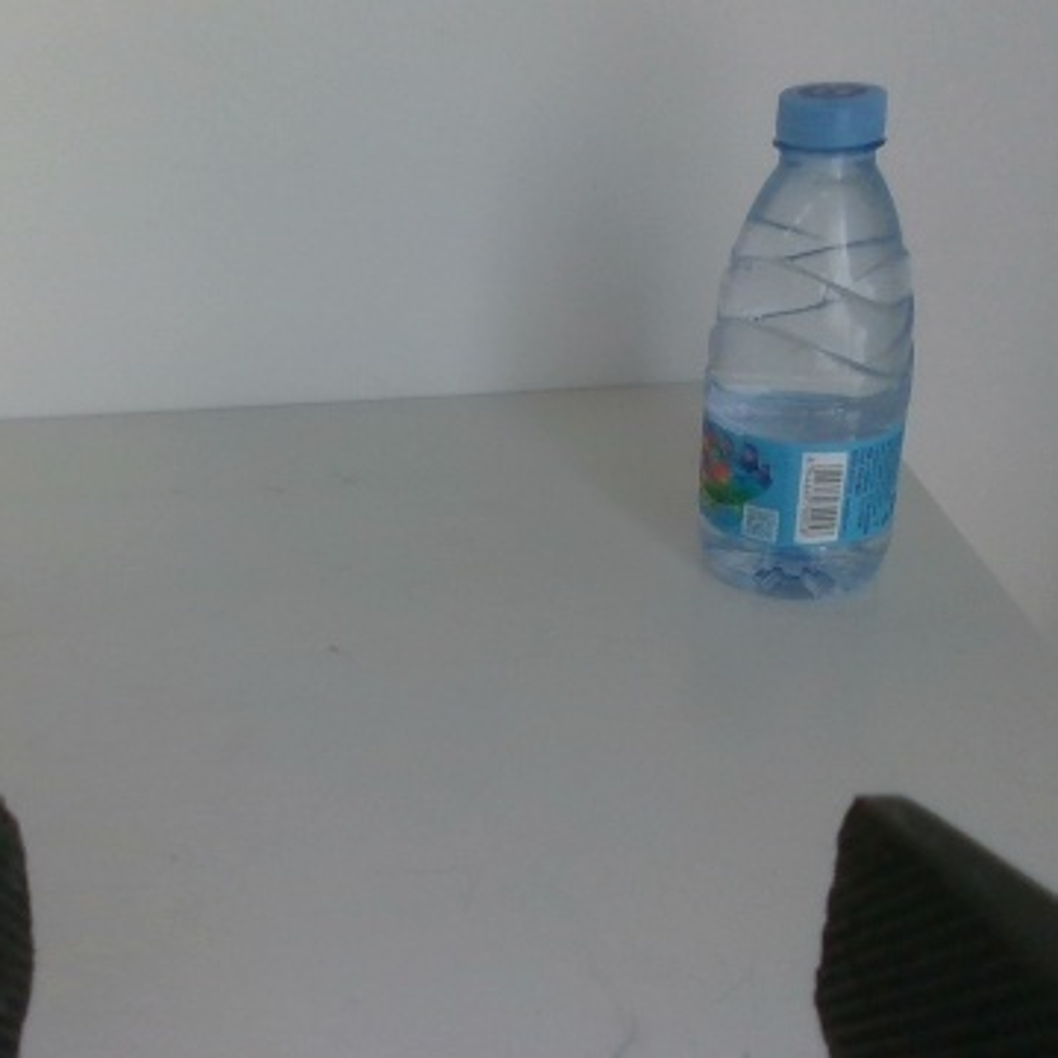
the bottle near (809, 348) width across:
0.062 m
